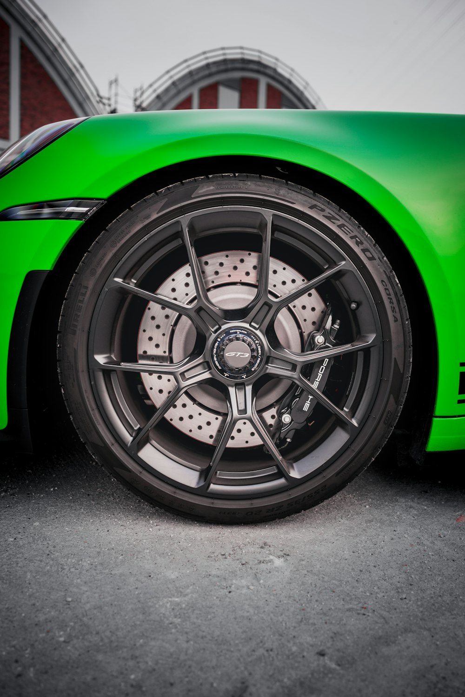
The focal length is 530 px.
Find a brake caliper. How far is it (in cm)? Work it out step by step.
Position in the image: (318, 379)
Opposite edges: (283, 444), (337, 319)
Apparent span = √((337 − 283)² + (444 − 319)²) = 136 px
Actual span ≈ 27.9 cm
Distance = focal length × actual span ÷ apparent span = 530 × 27.9 ÷ 136 = 108.7 cm
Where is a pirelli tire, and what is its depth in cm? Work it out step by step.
Position in the image: (275, 338)
Opposite edges: (61, 333), (409, 364)
Apparent span = √((409 − 61)² + (364 − 333)²) = 349 px
Actual span ≈ 67.3 cm
Distance = focal length × actual span ÷ apparent span = 530 × 67.3 ÷ 349 = 102.2 cm
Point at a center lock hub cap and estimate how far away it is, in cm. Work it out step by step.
Position in the image: (237, 353)
Opposite edges: (237, 327), (237, 379)
Apparent span = 379 − 327 = 52 px
Actual span ≈ 10.0 cm
Distance = focal length × actual span ÷ apparent span = 530 × 10.0 ÷ 52 = 101.9 cm
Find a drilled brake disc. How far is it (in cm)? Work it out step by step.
Position in the image: (182, 334)
Opposite edges: (174, 424), (271, 259)
Apparent span = √((271 − 174)² + (424 − 259)²) = 191 px
Actual span ≈ 40.6 cm
Distance = focal length × actual span ÷ apparent span = 530 × 40.6 ÷ 191 = 112.7 cm
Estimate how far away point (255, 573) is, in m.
0.882
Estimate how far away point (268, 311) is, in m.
1.005
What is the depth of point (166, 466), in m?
1.019
